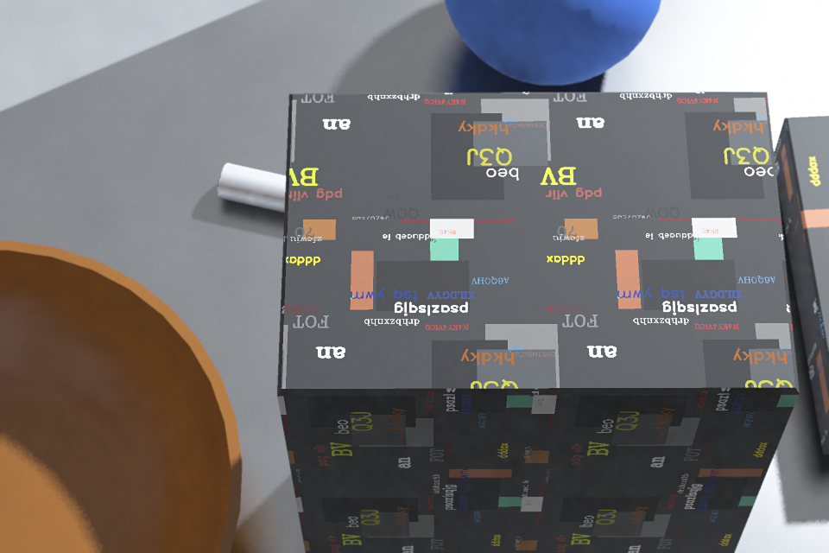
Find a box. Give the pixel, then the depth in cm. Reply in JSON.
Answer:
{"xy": [532, 320], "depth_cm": 34.8}

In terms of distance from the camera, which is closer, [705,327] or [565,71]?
[705,327]

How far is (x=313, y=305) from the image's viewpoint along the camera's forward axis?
350 mm

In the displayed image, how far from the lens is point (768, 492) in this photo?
0.513 meters

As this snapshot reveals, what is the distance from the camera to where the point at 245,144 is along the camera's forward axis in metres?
0.569

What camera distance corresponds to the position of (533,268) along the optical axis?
35.3 cm

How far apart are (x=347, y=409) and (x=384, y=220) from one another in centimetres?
3.7

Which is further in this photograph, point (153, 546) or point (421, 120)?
point (153, 546)

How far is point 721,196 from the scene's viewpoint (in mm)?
360

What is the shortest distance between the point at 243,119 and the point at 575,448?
0.240 metres

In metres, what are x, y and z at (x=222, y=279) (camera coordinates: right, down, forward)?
(-0.056, 0.001, 0.547)

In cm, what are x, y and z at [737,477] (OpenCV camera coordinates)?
(6.5, 4.0, 37.6)

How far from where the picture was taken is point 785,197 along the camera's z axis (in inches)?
21.63

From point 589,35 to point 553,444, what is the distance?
200 mm

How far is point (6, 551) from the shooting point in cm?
50.3

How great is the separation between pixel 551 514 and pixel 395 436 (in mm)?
52

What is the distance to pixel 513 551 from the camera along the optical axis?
415mm

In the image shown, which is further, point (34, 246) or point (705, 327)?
point (34, 246)
